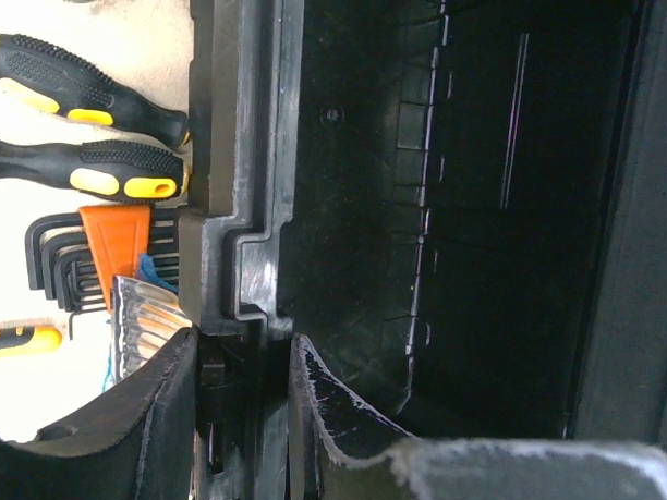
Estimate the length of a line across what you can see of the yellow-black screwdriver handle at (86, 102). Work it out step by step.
Actual span ≈ 2.1 cm
Edges: (78, 121), (101, 72)
Span in the image = √((101 − 78)² + (121 − 72)²) = 54 px
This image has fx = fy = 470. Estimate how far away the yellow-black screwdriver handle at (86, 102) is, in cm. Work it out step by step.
Depth = focal length × actual span ÷ span in the image = 470 × 2.1 ÷ 54 = 18.3 cm
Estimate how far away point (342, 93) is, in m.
0.26
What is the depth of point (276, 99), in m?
0.11
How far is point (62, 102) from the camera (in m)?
0.18
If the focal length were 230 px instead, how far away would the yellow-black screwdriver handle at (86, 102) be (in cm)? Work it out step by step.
Depth = focal length × actual span ÷ span in the image = 230 × 2.1 ÷ 54 = 8.9 cm
